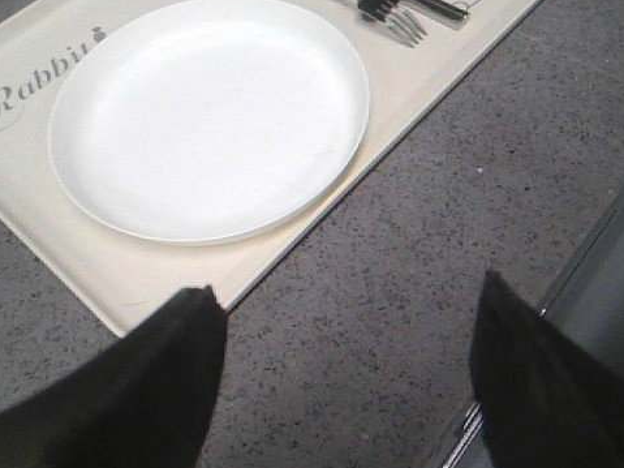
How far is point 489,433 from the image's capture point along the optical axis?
0.114m

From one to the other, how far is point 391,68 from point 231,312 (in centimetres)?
18.2

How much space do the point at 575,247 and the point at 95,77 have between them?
297mm

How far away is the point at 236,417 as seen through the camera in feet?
0.985

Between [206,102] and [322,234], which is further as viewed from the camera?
[206,102]

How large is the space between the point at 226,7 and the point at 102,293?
20.3 cm

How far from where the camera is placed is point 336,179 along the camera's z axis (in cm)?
34.4

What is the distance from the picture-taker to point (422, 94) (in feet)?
1.246

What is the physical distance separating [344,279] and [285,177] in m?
0.070

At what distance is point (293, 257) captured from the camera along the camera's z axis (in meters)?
0.337

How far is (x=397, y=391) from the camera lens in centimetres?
29.7

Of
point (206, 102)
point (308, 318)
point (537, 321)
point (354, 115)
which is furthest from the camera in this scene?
point (206, 102)

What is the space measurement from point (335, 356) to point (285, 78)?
17.9 centimetres

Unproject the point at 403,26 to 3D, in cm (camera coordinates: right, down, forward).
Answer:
(6.0, -13.6, 41.0)

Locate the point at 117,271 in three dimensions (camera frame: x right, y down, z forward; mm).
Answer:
(-100, 19, 341)

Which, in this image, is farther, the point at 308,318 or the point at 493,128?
the point at 493,128

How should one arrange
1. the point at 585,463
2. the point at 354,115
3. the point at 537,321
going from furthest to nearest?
the point at 354,115, the point at 537,321, the point at 585,463

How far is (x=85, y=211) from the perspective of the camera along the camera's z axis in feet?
1.116

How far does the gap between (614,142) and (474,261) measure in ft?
0.365

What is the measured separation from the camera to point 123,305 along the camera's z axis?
0.329 m

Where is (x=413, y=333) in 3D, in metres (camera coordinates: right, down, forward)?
(0.049, 0.047, 0.309)

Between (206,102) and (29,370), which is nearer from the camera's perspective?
(29,370)

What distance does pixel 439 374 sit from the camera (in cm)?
29.8
